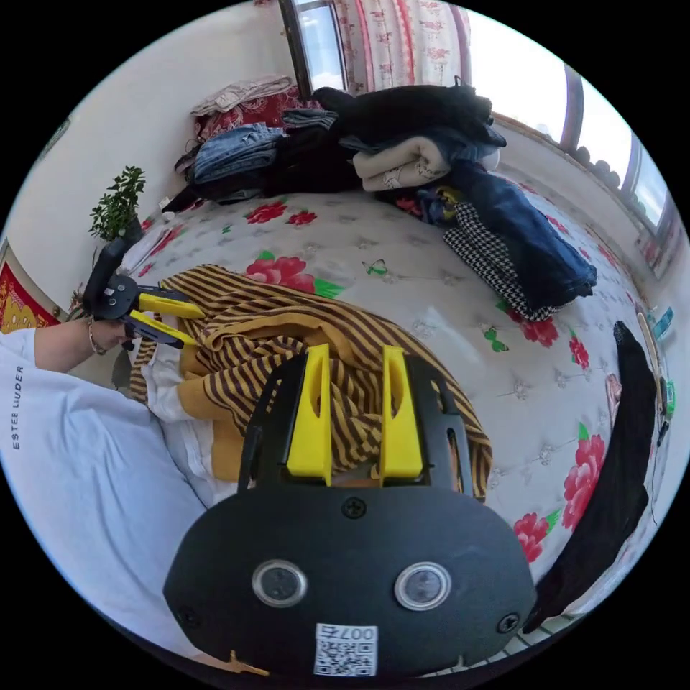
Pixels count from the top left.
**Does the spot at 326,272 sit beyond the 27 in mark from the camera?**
No.

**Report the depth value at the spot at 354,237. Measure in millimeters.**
The spot at 354,237 sits about 460 mm away.

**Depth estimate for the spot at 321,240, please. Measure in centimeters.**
Somewhere near 46 cm.

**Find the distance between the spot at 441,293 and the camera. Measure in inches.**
Depth: 14 in.

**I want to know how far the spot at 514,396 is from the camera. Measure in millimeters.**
Close to 268 mm.

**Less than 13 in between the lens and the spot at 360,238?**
No.

